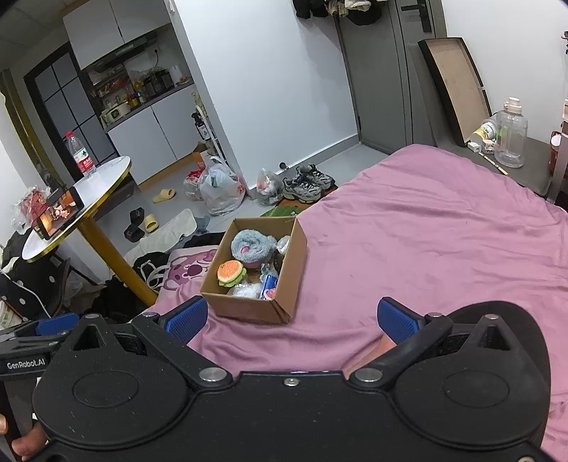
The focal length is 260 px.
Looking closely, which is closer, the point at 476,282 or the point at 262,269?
the point at 476,282

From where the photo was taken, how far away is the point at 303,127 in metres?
1.557

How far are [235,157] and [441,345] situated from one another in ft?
4.947

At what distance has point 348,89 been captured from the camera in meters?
1.559

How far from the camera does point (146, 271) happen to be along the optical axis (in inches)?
46.17

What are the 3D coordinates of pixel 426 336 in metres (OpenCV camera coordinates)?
(0.043, 0.032, 0.071)

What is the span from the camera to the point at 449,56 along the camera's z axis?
705 mm

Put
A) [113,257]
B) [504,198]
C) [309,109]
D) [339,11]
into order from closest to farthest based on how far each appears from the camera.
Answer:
[504,198], [113,257], [339,11], [309,109]

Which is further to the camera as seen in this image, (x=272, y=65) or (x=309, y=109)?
(x=309, y=109)

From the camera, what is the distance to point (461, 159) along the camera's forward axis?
2.113 feet

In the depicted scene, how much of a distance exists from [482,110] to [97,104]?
3.086 metres

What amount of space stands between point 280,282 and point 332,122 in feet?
4.868

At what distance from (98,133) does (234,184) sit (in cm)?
197.4

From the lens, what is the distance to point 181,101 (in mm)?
2048

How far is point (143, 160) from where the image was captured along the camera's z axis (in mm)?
2142

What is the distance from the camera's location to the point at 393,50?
1.084 m

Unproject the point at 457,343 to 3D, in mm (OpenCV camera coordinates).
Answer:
(57, 38, 73)

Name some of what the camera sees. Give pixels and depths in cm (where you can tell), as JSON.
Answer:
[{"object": "box", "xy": [248, 307], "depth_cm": 44.2}, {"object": "blue plush", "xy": [252, 245], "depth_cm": 55.0}, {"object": "clear jug", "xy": [511, 137]}]
